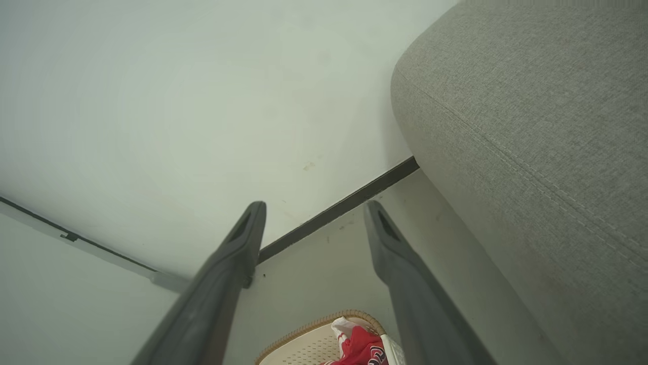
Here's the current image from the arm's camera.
From where this photo was taken, how far away is the point at column 335, row 302 in centimetres?
58.7 centimeters

From where this photo was taken, how far away is the point at column 411, row 89 in centimetres?
35.8 centimeters

From where this photo was taken, how far away is the point at column 182, row 325 in centimetres?
5.9 centimeters

From where this photo was taken, how far away is the point at column 199, row 298 in centimetres?
6.6 centimeters

